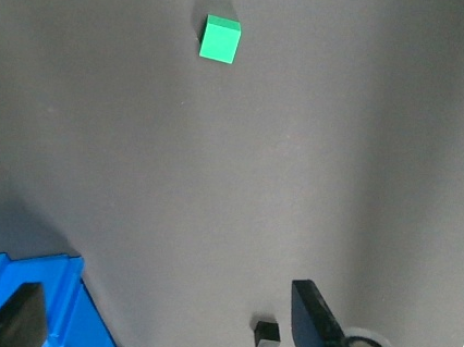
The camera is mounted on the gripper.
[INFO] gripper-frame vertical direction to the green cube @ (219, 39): up
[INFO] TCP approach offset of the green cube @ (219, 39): 27.7 cm
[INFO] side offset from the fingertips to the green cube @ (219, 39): right 3.3 cm
